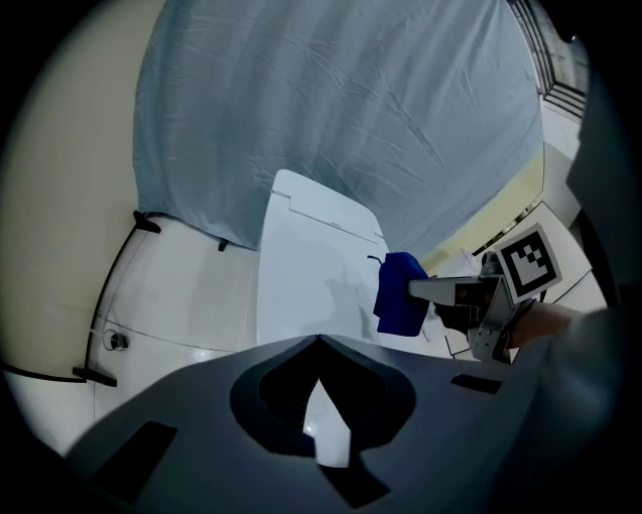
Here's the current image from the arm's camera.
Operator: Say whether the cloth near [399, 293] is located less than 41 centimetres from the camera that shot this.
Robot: Yes.
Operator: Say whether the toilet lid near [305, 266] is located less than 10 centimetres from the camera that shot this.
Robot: No.
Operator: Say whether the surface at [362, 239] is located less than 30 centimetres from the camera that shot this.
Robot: No.
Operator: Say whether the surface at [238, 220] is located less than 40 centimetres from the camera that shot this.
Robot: No.
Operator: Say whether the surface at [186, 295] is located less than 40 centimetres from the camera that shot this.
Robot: No.
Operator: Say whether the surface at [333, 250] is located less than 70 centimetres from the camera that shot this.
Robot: Yes.
